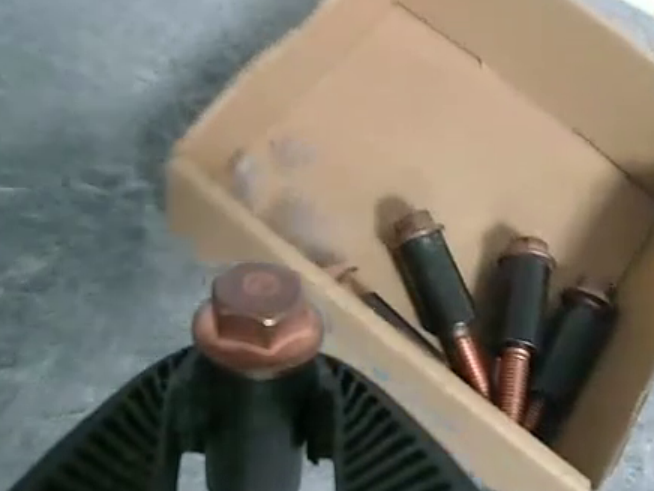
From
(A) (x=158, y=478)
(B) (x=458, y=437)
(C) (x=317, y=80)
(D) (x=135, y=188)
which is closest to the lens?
(A) (x=158, y=478)

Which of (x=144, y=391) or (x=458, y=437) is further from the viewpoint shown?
(x=458, y=437)

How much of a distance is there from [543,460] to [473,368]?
0.161 ft

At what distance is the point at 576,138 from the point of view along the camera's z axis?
0.979 ft

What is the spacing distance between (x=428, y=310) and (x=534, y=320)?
39 mm

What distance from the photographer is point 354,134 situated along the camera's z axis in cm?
28.0

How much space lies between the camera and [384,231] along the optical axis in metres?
0.27

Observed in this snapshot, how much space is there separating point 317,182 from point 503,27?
10.0cm

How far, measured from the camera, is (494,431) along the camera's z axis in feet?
0.65

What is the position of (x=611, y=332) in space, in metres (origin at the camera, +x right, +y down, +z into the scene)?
(0.103, 0.032, 0.253)

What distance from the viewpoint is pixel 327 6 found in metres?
0.24

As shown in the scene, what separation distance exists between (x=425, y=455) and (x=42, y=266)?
0.17 meters

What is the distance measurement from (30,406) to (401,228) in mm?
144

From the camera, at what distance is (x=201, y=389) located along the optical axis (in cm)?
10.9

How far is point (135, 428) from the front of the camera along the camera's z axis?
9.9 cm

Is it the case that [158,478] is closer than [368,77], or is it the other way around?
[158,478]

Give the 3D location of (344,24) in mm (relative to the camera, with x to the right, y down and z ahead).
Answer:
(7, -87, 266)

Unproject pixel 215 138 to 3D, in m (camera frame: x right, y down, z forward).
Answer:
(-0.037, -0.036, 0.224)

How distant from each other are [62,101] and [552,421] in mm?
213

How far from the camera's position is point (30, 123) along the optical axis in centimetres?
24.9

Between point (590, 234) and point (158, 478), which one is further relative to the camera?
point (590, 234)

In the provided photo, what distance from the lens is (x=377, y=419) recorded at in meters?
0.11

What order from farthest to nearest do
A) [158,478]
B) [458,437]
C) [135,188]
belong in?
[135,188]
[458,437]
[158,478]
